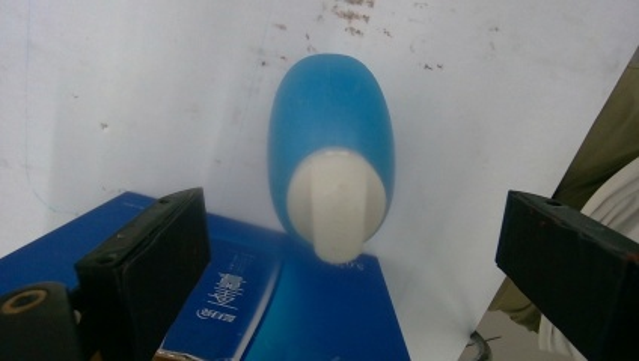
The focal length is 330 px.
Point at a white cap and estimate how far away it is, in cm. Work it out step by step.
Location: (336, 197)
Endpoints: (299, 165), (369, 236)
Size in pixels = sqrt((369 - 299)^2 + (236 - 165)^2) = 100 px
Real size: about 3.2 cm
Distance from the camera = focal length * real size / size in pixels = 330 * 3.2 / 100 = 10.6 cm
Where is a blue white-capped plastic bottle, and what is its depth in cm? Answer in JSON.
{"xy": [332, 157], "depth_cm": 10.6}
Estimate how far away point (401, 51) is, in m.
0.27
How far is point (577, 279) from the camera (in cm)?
6.9
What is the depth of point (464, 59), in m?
0.28
